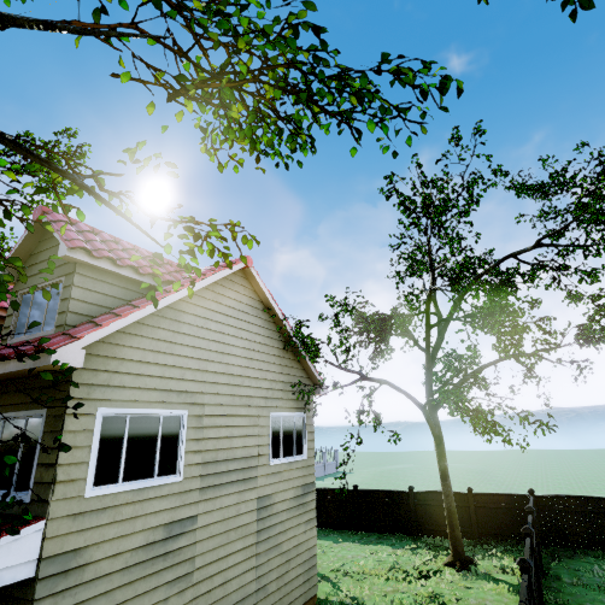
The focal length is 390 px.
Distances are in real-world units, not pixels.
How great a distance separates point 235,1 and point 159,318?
581 centimetres

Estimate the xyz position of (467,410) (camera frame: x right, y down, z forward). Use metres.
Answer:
(5.23, 3.41, 11.81)

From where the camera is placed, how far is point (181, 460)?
325 inches

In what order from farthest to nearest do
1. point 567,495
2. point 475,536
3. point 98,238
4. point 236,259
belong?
point 475,536, point 567,495, point 236,259, point 98,238

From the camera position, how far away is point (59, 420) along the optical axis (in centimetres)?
659

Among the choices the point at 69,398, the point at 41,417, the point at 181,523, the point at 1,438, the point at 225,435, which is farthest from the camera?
the point at 225,435

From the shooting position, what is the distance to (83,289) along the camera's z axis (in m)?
7.66

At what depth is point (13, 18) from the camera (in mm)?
3690

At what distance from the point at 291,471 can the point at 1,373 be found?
7.54 metres

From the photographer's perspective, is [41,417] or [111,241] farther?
[111,241]

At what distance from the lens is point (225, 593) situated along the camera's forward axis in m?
8.64

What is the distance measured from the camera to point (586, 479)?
3200 centimetres

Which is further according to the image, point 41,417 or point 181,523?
point 181,523

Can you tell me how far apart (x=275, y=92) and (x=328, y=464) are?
4748 centimetres

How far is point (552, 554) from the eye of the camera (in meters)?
13.9

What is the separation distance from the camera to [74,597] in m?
6.22

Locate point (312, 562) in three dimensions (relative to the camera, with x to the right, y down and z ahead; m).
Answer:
(0.35, 7.73, 11.57)

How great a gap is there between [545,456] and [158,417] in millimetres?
62287

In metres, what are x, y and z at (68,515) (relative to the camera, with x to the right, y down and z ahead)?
(-3.59, 3.29, 6.35)

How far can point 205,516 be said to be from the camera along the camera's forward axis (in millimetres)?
8546

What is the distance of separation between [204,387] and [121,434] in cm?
213

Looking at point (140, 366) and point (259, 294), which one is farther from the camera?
point (259, 294)

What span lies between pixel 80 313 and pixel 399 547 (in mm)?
15557
